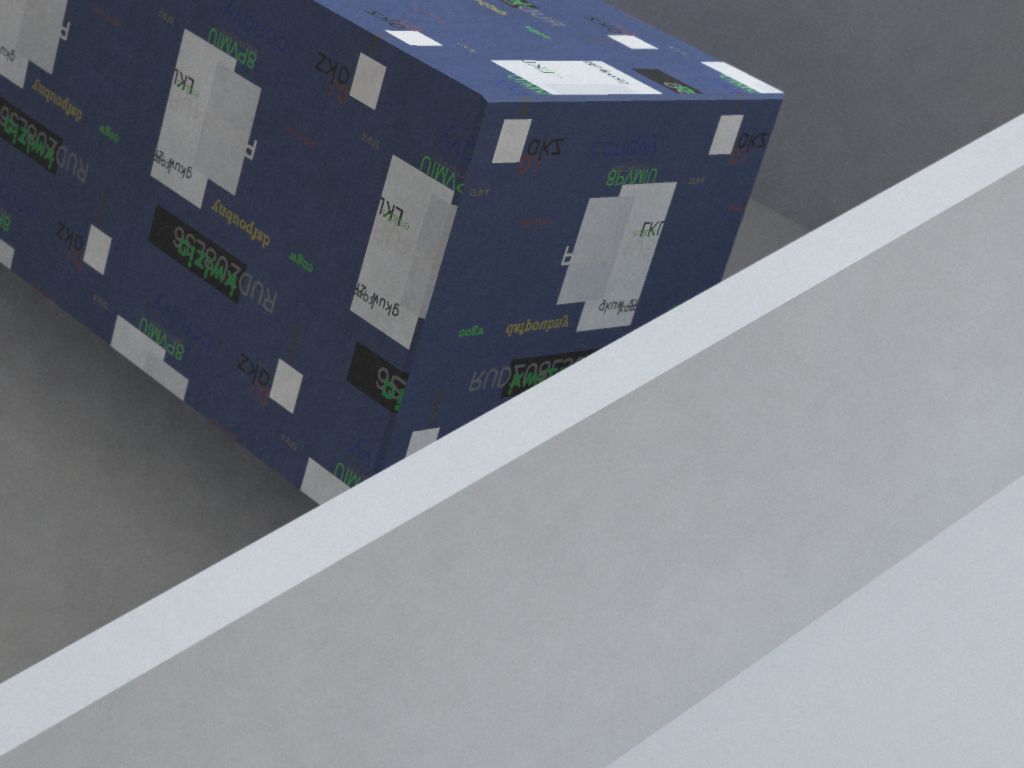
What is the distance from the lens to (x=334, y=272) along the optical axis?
36.2 cm

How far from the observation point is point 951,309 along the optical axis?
0.38m

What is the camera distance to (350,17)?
0.36m

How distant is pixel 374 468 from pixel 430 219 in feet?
0.14

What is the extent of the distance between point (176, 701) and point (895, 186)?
0.15m

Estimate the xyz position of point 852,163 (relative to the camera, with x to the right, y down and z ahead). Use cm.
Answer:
(6.9, -4.5, 46.6)

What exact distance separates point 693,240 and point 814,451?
0.155 ft

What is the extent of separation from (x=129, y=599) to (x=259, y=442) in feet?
0.12

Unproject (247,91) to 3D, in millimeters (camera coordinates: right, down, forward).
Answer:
(-43, -47, 371)

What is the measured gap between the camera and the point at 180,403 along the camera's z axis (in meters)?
0.43

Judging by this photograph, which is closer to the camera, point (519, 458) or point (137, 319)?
point (519, 458)

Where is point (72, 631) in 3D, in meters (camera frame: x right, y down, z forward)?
(-0.073, 0.041, 0.383)

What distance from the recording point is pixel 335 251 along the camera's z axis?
36.1 cm

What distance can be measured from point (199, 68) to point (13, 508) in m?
0.09

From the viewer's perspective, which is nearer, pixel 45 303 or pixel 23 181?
pixel 23 181

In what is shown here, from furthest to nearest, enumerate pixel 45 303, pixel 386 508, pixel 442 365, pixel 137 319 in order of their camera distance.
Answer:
pixel 45 303 → pixel 137 319 → pixel 442 365 → pixel 386 508

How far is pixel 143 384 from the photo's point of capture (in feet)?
1.43

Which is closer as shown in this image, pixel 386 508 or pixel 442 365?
pixel 386 508

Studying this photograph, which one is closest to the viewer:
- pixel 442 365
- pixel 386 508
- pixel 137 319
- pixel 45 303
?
pixel 386 508

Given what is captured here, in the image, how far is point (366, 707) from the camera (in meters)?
0.31

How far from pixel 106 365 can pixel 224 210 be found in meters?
0.07

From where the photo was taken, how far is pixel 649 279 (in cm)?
38.7

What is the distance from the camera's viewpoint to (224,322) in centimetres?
38.1
